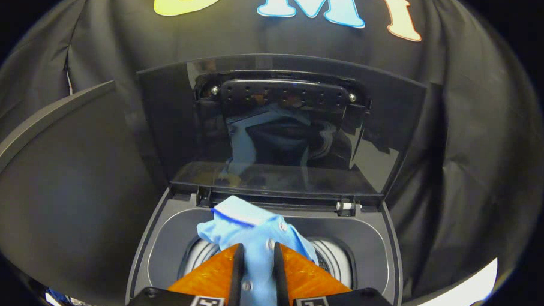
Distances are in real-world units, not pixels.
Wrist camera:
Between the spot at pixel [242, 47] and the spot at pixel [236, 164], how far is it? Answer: 47.2 centimetres
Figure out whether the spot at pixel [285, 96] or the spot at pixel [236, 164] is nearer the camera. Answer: the spot at pixel [285, 96]
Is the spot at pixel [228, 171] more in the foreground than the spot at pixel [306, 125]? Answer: no
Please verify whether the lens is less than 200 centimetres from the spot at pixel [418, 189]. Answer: yes
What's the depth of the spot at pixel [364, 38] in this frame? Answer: 48.5 centimetres
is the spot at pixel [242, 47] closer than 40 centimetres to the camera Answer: no
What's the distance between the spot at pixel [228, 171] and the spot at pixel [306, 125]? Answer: 13.6 centimetres
